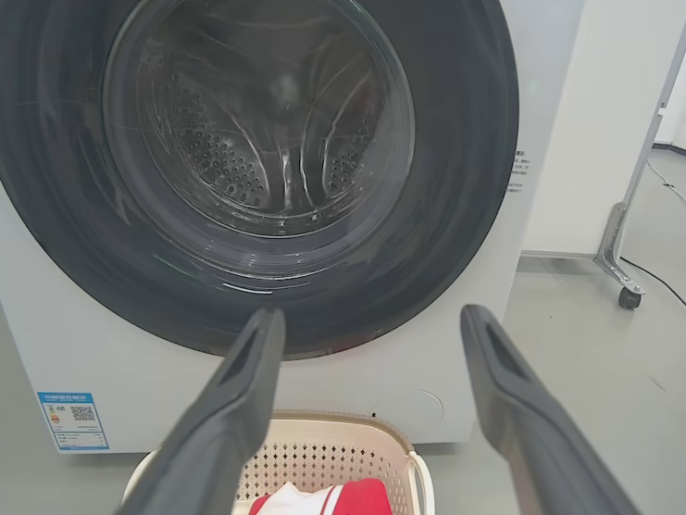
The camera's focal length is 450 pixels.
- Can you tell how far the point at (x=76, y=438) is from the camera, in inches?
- ~24.0 inches
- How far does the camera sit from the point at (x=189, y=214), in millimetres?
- ~504 millimetres
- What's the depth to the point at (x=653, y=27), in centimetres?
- ~90.6 centimetres
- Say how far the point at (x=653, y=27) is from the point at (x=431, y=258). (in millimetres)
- ~864 millimetres
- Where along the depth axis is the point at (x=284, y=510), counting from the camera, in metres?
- ~0.483 metres
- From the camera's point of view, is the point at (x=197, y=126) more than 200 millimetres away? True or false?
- true
